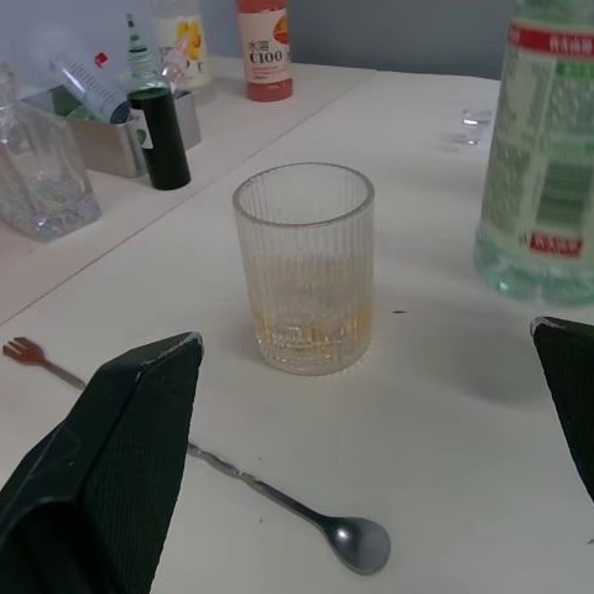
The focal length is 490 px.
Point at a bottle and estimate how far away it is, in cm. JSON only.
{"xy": [271, 50], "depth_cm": 60.1}
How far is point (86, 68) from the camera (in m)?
0.506
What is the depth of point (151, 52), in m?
0.401
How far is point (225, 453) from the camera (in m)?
0.227
